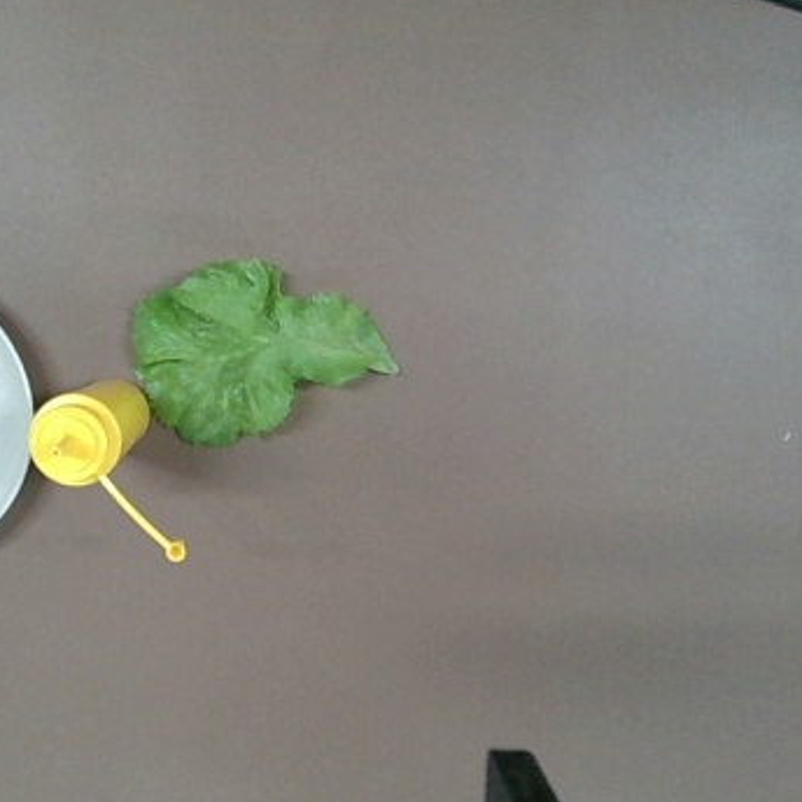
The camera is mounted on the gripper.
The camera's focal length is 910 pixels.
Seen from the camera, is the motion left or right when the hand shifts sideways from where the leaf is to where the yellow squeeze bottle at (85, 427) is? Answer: Left.
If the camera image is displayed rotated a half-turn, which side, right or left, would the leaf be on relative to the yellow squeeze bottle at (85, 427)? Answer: Left.
